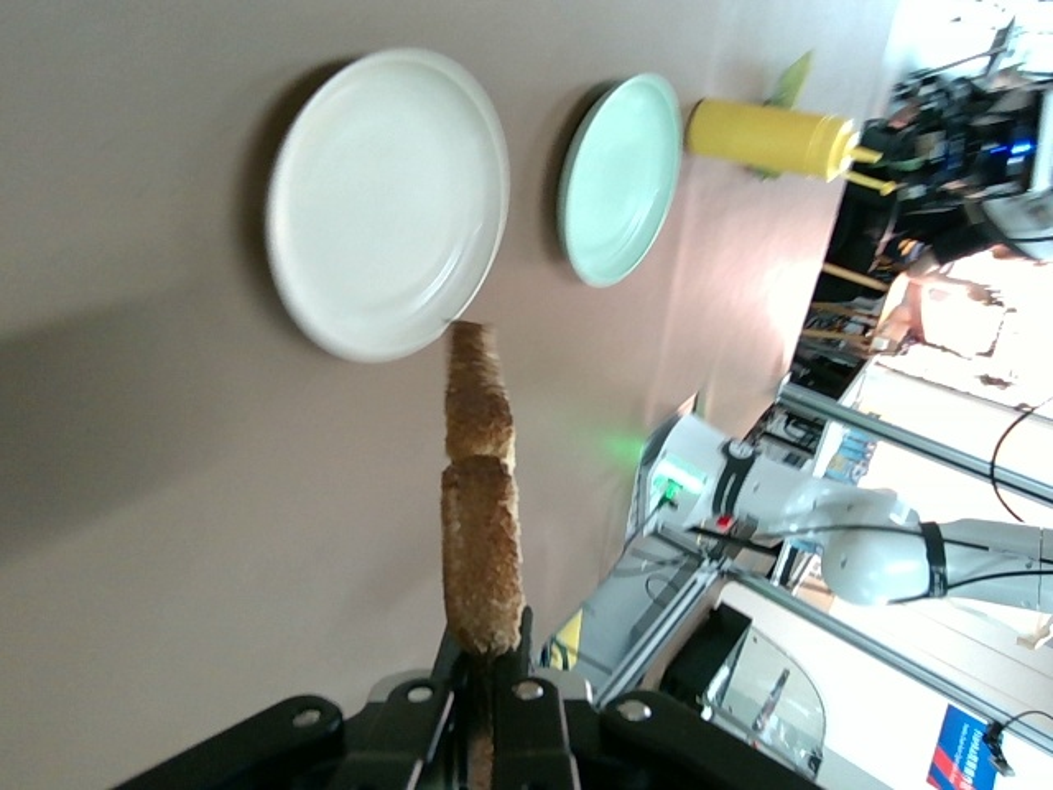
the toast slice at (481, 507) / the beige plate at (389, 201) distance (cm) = 35
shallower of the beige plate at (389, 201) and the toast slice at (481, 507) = toast slice
